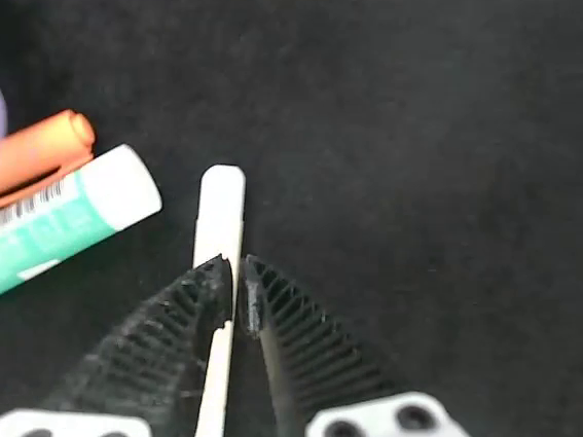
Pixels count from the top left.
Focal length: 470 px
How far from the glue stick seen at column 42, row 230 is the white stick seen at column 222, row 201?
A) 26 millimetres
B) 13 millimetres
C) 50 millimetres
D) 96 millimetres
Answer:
C
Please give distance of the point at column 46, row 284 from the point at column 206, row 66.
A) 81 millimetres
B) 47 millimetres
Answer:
A
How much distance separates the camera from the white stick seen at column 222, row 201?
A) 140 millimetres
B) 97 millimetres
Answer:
A
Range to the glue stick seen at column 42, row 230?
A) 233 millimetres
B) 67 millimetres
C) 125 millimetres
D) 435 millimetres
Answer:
C
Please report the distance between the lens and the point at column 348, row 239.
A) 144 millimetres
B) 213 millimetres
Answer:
A
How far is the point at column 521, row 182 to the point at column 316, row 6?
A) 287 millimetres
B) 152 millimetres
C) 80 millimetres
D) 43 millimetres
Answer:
C
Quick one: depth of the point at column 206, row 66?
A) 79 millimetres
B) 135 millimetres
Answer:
B
